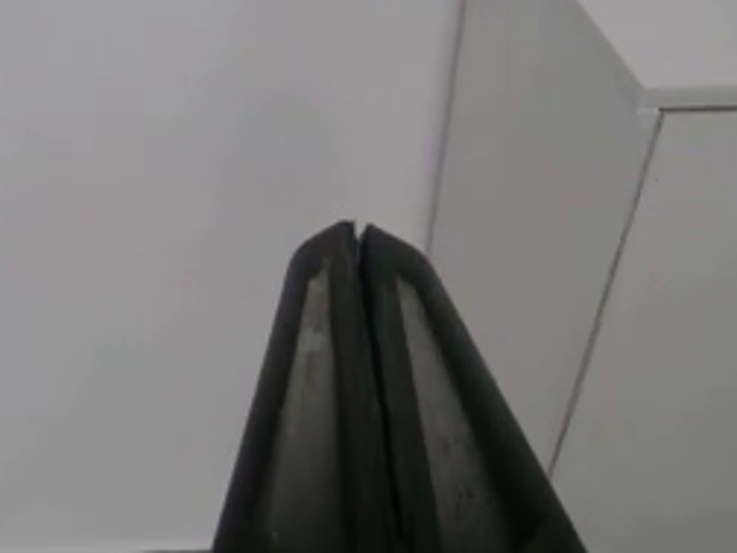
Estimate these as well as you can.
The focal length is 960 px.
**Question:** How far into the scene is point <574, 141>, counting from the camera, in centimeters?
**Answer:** 43cm or so.

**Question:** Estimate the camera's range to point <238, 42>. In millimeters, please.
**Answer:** 596mm, roughly.

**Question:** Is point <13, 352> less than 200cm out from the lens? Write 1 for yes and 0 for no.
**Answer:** 1

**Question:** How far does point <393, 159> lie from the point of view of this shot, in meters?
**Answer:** The camera is 0.67m from point <393, 159>.

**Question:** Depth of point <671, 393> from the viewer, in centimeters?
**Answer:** That's 45cm.

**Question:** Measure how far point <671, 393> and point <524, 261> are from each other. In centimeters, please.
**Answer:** Around 10cm, point to point.

